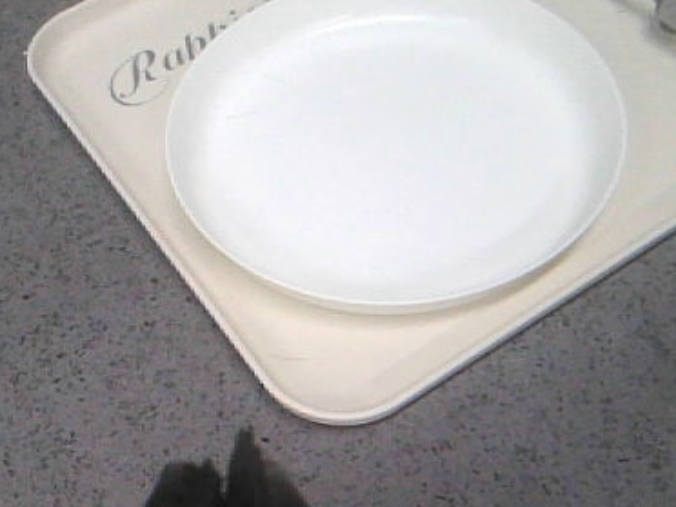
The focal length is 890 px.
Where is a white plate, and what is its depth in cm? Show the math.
Location: (393, 142)
Endpoints: (166, 142), (626, 142)
Size in pixels = 626 - 166 = 460 px
Physical size ≈ 18.3 cm
Depth = focal length * physical size / size in pixels = 890 * 18.3 / 460 = 35.4 cm
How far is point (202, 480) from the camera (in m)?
0.113
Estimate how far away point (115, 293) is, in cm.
36.1
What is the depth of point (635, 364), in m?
0.314
